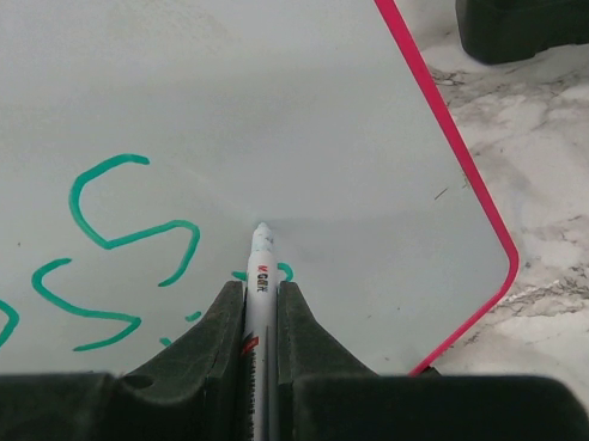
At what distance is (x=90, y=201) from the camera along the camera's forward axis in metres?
0.153

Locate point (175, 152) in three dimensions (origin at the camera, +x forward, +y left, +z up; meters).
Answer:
(0.158, 0.040, 0.023)

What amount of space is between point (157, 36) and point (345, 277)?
131 mm

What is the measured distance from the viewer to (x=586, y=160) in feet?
1.013

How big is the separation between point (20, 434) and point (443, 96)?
348 millimetres

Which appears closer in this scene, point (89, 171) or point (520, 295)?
point (89, 171)

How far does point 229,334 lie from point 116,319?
0.096 meters

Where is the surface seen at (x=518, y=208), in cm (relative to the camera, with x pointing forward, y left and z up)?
(31.1, -14.8, 0.8)

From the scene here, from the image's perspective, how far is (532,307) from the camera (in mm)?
296

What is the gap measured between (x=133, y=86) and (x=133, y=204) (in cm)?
4.0

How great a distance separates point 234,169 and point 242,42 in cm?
4.3

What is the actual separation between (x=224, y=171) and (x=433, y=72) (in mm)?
235

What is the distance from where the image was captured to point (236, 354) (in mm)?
101

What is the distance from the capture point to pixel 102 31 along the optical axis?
0.439 ft

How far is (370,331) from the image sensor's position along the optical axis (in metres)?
0.245

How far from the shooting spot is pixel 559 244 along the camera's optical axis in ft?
0.988

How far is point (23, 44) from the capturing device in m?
0.127

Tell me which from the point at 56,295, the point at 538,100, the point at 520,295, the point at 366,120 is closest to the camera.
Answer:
the point at 56,295

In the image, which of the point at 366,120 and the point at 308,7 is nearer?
the point at 308,7

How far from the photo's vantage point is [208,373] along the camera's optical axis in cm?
8.0

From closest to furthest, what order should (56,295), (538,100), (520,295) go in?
(56,295), (520,295), (538,100)

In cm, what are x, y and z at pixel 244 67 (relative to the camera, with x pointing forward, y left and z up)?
(15.6, 1.6, 5.0)

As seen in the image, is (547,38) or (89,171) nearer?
(89,171)
